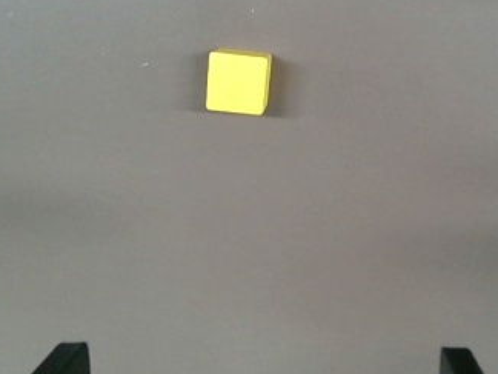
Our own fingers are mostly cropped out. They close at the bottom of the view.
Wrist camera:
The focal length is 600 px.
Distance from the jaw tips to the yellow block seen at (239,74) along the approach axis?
roughly 0.349 m

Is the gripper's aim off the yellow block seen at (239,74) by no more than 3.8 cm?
no

